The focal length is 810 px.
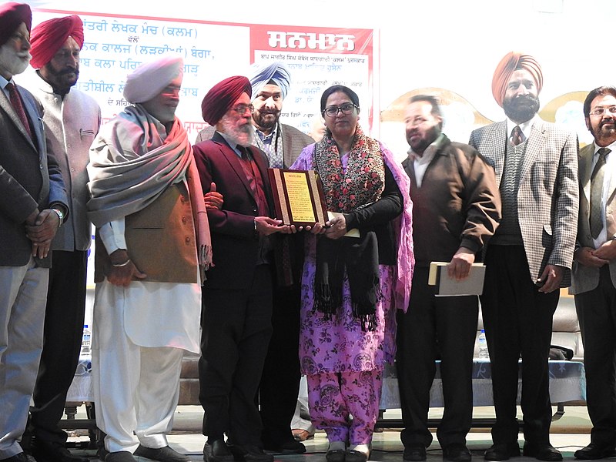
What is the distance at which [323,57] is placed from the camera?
691 cm

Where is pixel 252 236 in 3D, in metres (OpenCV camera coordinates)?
(-0.26, 0.03, 3.82)

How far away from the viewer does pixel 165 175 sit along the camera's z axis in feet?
12.1

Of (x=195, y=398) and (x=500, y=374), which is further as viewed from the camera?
(x=195, y=398)

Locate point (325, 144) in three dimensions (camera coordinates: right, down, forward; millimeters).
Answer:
(89, -447, 4188)

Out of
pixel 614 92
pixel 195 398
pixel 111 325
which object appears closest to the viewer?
pixel 111 325

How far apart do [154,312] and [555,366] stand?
2.47 m

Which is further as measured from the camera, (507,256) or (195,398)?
(195,398)

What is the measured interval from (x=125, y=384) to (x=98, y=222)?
29.1 inches

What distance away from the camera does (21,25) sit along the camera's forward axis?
3.48 meters

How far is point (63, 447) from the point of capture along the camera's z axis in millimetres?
3705

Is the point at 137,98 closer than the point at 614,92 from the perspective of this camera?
Yes

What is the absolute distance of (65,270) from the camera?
3.76 metres

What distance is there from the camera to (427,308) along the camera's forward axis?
163 inches

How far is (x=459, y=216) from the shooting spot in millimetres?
4211

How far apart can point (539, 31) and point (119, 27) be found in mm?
3655

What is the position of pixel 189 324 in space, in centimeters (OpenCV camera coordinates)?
(-54, 42, 369)

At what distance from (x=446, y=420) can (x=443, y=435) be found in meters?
0.07

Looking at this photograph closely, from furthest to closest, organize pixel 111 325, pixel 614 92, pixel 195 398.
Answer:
pixel 195 398
pixel 614 92
pixel 111 325

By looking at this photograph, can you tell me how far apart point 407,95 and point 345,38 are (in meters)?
0.72

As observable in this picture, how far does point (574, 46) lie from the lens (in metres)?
7.32

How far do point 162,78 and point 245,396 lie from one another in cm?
154

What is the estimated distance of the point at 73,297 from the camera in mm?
3779
